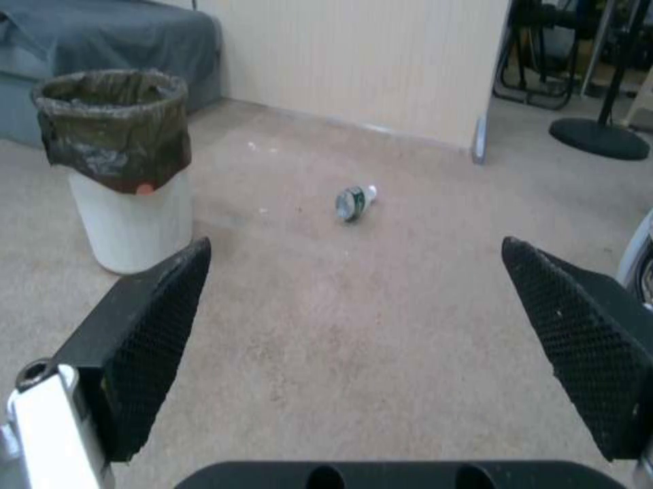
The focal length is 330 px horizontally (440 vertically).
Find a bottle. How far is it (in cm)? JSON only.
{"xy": [352, 201], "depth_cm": 86.4}
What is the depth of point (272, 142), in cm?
130.3
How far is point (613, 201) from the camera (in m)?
1.11
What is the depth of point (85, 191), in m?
0.60
